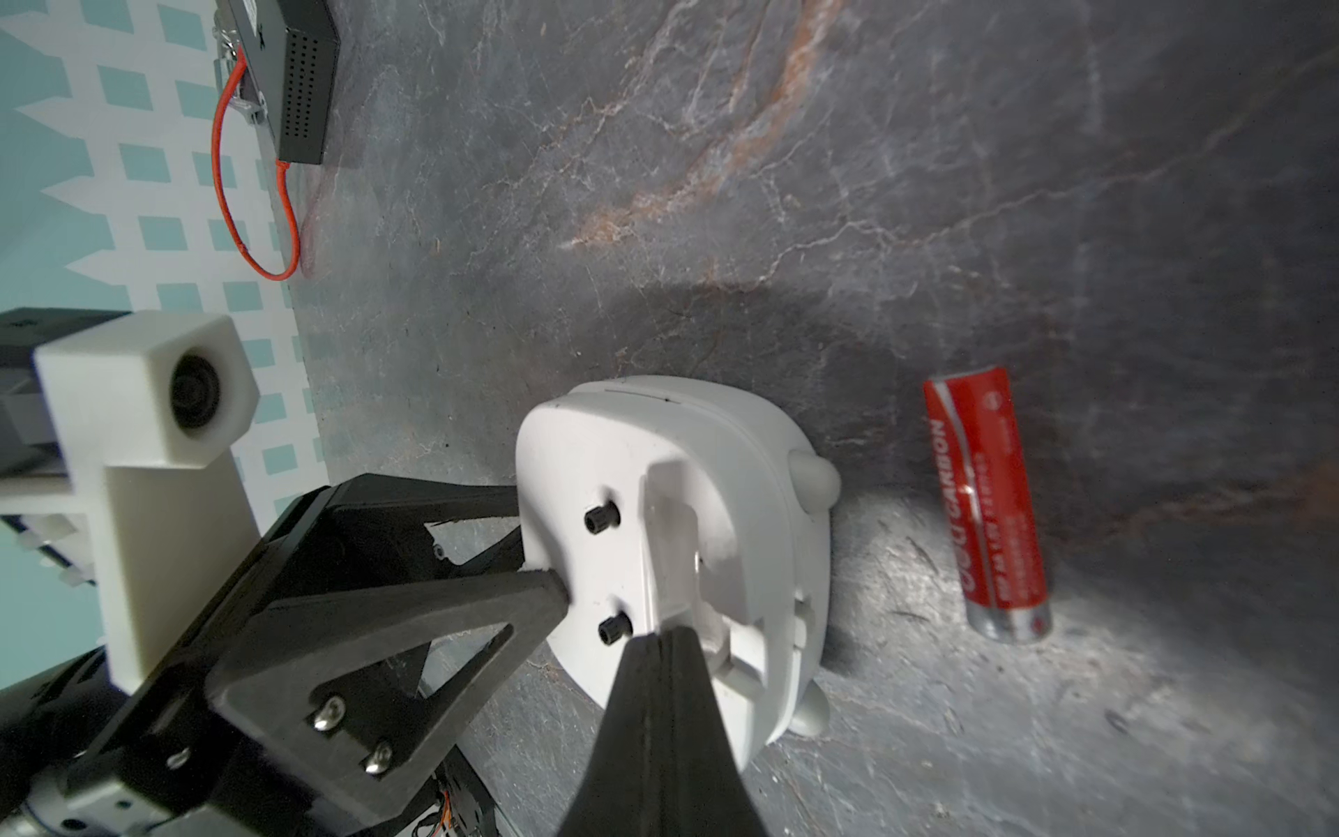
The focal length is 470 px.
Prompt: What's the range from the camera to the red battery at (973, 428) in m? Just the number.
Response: 0.084

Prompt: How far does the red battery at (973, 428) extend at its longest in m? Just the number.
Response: 0.047

